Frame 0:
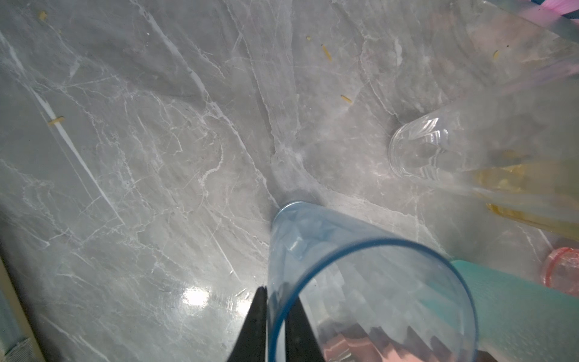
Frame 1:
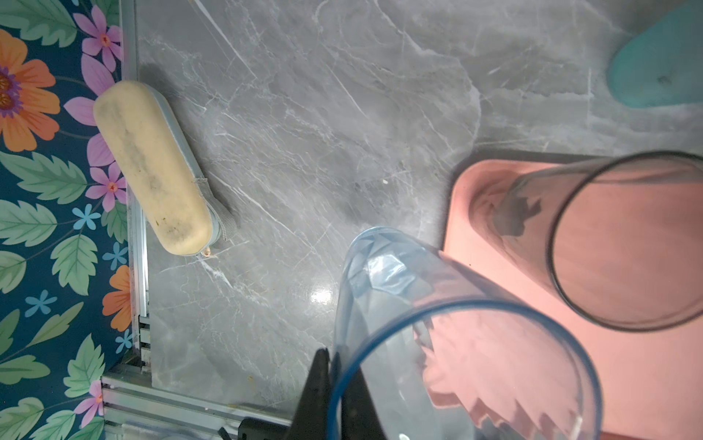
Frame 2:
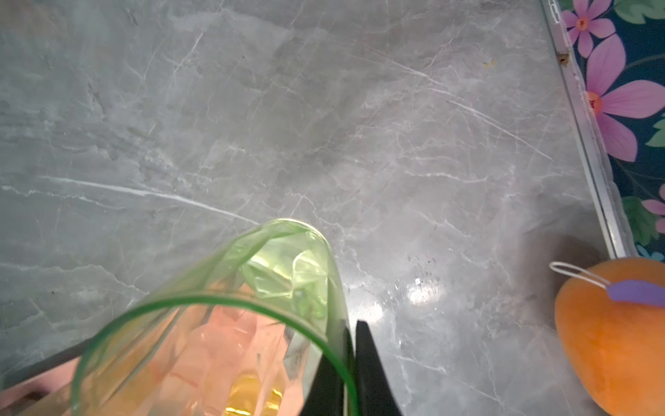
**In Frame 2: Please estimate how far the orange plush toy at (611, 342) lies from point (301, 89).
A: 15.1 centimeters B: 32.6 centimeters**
B

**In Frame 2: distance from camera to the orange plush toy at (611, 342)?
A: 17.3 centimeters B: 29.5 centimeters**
A

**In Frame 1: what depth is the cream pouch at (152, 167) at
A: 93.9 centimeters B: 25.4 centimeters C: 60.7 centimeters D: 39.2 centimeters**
B

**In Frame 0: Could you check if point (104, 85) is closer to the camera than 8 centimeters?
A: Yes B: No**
B

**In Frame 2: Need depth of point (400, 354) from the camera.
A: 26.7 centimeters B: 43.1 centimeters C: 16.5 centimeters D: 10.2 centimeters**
A

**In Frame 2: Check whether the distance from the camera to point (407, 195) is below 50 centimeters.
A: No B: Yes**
B

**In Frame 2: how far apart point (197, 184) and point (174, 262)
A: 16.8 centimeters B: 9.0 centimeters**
B

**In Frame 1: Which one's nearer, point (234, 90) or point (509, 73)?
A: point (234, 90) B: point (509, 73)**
B

